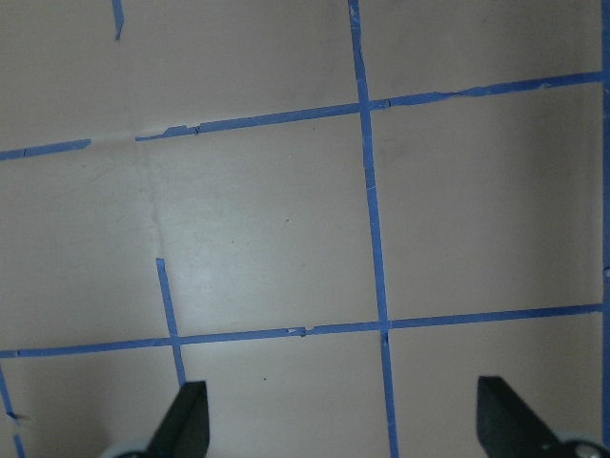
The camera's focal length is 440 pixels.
viewer distance to the surface at (139,143) - 48.7 centimetres
the surface at (334,338) depth value - 50.9 centimetres
distance from camera to the surface at (517,442) - 11.8 centimetres
depth reading for the surface at (82,418) - 56.0 centimetres
